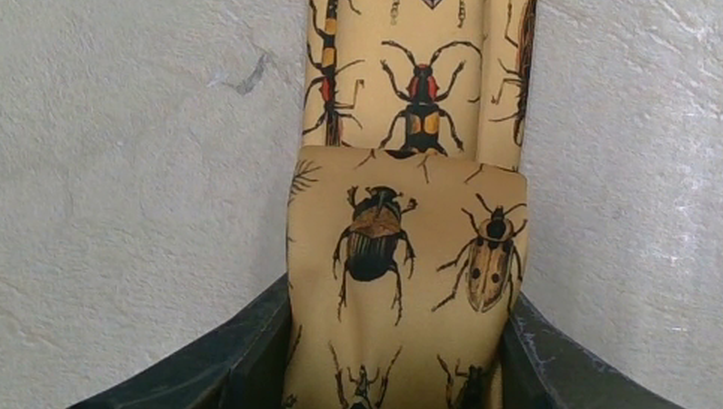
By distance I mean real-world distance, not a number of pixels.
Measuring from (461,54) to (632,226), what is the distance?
0.190 feet

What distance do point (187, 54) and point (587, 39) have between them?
0.325 feet

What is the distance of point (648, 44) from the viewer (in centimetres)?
15.0

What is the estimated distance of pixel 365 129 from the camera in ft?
0.478

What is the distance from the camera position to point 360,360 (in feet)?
0.365

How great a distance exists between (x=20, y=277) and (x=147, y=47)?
64 mm

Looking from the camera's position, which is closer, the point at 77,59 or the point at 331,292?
the point at 331,292

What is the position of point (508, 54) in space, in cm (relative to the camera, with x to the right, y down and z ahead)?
(3.5, -3.5, 14.8)

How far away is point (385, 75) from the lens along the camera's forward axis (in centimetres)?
14.6

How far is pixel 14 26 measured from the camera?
0.170m

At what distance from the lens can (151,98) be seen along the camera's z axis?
16.5 centimetres

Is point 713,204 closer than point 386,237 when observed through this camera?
No

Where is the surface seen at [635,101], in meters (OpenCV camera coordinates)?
(0.067, -0.025, 0.150)

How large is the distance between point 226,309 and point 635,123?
10.8 cm

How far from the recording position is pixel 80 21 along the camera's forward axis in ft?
0.551

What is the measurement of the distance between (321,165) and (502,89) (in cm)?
5.0

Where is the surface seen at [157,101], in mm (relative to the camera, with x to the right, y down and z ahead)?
(-50, -26, 165)

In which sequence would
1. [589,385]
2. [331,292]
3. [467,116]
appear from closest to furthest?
[589,385], [331,292], [467,116]

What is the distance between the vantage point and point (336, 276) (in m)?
0.115

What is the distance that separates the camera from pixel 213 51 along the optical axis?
0.163 meters

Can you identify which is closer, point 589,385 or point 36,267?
point 589,385

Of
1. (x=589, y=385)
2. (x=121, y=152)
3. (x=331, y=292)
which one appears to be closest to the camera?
(x=589, y=385)

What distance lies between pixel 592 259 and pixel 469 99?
0.048 metres
